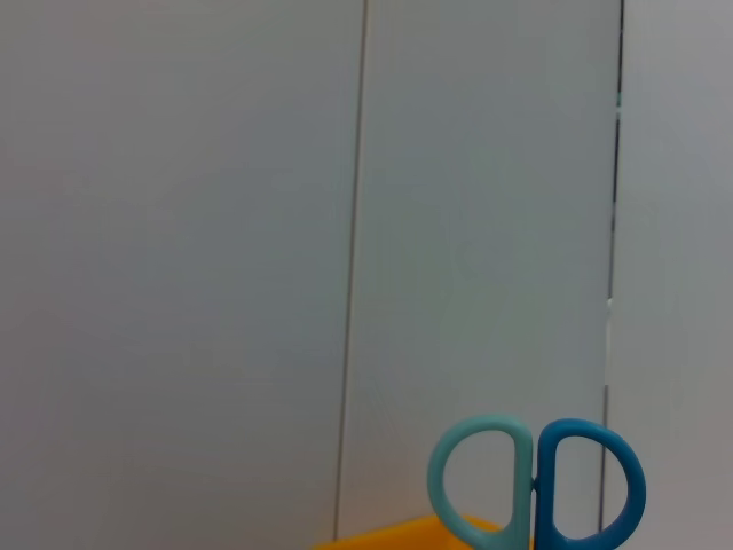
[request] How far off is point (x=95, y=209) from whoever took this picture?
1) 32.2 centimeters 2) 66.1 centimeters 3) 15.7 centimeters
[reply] 1
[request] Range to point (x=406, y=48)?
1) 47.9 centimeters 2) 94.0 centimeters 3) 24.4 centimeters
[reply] 1
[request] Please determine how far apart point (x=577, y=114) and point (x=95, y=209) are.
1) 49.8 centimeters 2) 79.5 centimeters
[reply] 1
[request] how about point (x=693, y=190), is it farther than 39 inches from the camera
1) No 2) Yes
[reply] 1
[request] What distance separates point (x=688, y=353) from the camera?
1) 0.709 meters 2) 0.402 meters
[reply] 1
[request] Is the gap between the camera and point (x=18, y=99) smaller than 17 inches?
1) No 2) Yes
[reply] 2
